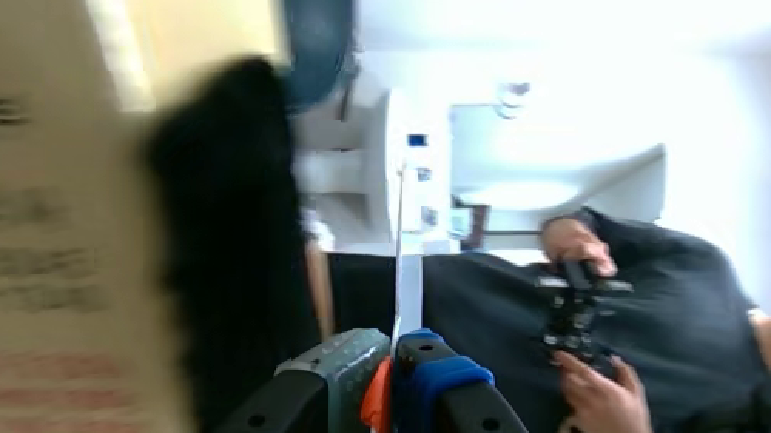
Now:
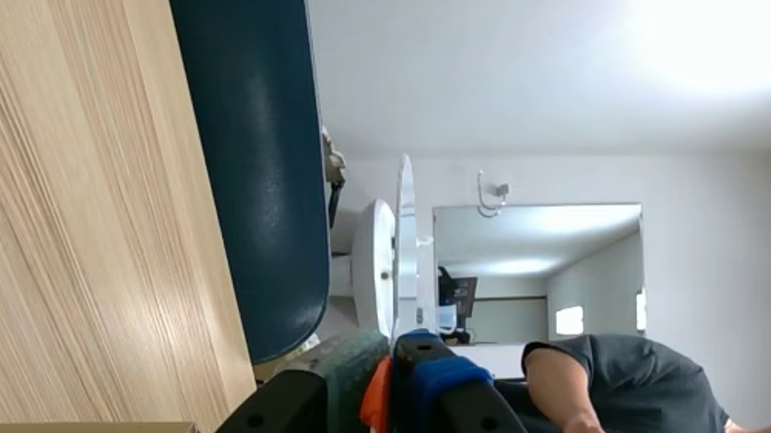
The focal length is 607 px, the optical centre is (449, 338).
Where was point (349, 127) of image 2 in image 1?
[365, 10]
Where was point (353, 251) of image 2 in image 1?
[365, 145]
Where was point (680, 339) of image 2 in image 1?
hidden
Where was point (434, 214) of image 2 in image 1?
[451, 113]
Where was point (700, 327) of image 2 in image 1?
[722, 242]
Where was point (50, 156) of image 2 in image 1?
out of view
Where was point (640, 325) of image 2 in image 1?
hidden
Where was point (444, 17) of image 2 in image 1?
out of view
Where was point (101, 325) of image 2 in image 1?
out of view
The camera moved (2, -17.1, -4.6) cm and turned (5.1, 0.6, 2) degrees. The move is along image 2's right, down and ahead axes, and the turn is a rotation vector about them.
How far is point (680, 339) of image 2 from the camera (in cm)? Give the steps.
Match in image 1: hidden, so can't triangulate
Depth ≈ 266.3 cm
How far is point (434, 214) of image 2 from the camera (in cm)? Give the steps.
Match in image 1: (451, 113)
Lens distortion: small
Corrected for the turn = (451, 113) rotated by (-5.1, -0.6, -2) degrees = (438, 173)
Disparity in y = 173 − 214 = -41 px
Pixels from centre = 173 − 338 = -165 px
Depth = (focal length × move down − pixels from centre × move ahead) ÷ disparity = (607 × (-17.1) − (-165) × (-4.6)) ÷ (-41) = (-10379.7 − 759) ÷ (-41) = -11138.7 ÷ (-41) = 271.7 cm
